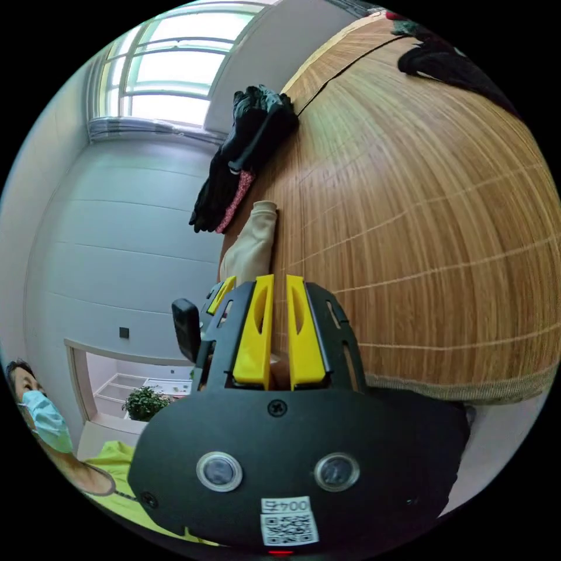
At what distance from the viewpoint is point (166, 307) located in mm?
1160

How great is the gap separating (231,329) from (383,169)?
232mm

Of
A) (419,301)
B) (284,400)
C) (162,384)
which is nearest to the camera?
(284,400)

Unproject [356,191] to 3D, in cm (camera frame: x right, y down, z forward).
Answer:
(9.9, -12.5, 18.4)

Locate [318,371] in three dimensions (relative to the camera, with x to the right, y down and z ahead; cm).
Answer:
(1.5, 3.6, 6.2)

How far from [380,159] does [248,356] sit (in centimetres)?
25.0

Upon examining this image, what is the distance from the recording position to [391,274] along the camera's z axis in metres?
0.139

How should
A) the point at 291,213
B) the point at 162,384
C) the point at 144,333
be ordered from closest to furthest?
the point at 291,213, the point at 144,333, the point at 162,384

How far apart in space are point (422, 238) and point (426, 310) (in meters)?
0.065

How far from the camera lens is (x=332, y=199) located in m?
0.223

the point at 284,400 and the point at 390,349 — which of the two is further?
the point at 390,349

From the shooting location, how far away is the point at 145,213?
1128 millimetres

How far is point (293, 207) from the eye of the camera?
12.53 inches

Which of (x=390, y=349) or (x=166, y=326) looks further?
(x=166, y=326)

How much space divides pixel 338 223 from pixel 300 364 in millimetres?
200

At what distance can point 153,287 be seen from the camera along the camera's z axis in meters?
1.119

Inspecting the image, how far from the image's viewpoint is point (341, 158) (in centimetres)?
20.9

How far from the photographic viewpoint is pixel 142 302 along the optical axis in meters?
1.050

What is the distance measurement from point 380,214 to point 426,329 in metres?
0.128

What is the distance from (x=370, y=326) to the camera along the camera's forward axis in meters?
0.151

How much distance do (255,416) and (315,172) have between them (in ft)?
1.151

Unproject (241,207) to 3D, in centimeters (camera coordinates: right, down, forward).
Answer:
(-19.9, -38.5, 73.2)

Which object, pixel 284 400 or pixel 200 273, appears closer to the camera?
pixel 284 400
